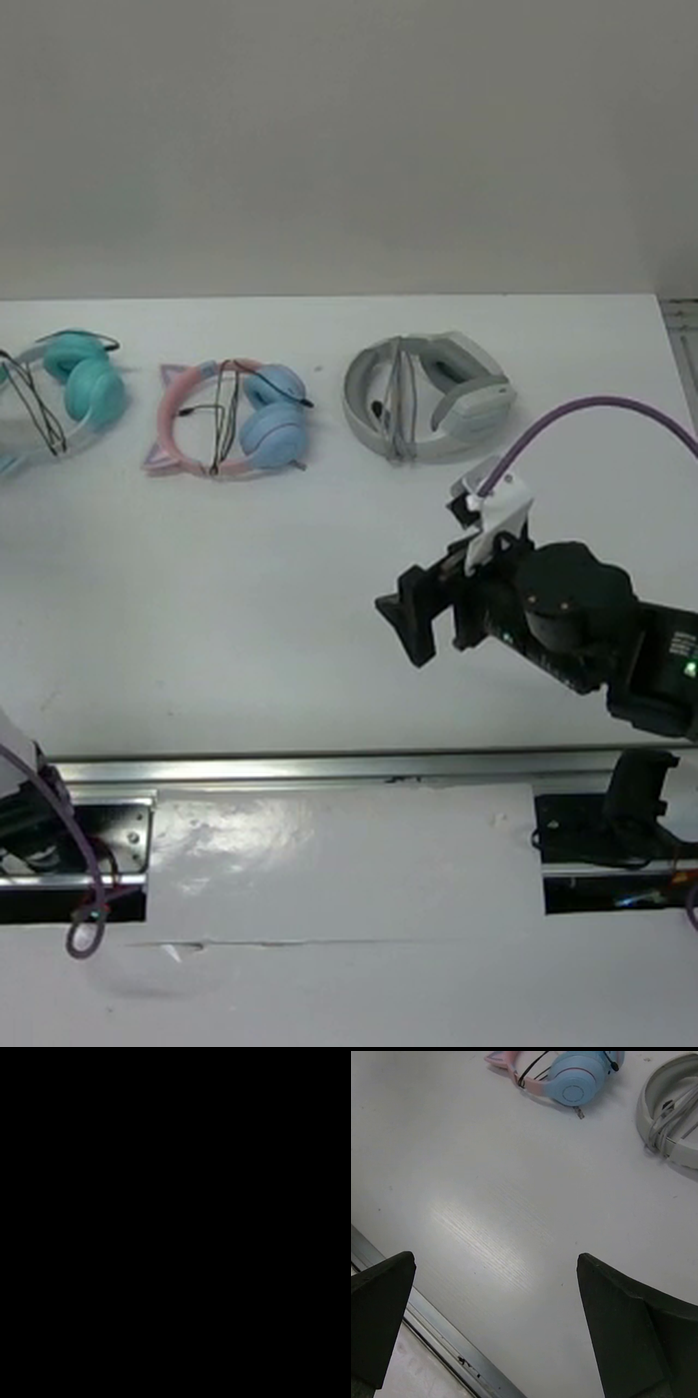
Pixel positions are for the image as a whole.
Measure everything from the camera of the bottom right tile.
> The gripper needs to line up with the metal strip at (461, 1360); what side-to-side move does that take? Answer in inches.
2.0 inches to the left.
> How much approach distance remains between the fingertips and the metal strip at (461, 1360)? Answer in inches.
0.7 inches.
